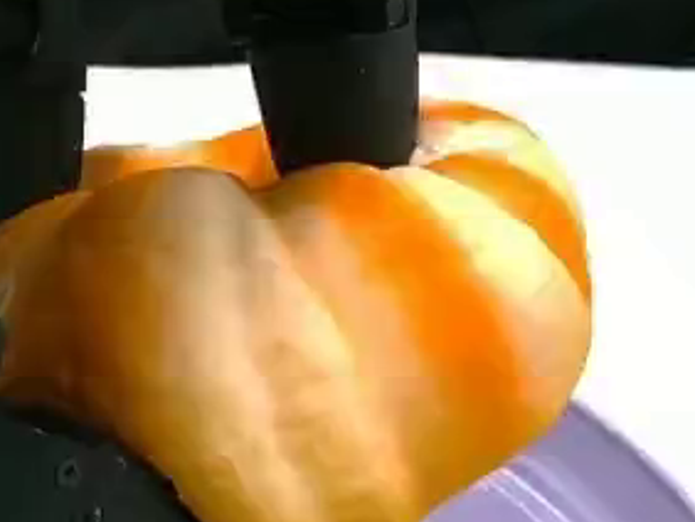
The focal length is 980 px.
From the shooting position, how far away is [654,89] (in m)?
0.49

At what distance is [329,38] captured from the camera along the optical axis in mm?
133

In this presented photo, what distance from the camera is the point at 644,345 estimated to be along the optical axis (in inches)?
12.99

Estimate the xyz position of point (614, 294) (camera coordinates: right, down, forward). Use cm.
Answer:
(9.2, 1.1, 35.1)

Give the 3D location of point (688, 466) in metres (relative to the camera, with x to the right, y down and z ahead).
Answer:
(0.095, 0.057, 0.289)

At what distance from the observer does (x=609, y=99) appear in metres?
0.48

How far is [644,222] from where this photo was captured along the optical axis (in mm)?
392

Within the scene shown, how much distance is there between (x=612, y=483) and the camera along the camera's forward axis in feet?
0.82

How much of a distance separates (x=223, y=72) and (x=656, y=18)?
359 mm

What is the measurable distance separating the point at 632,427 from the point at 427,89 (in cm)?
21.4

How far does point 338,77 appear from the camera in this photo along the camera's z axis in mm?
134

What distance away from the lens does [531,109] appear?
0.46 metres
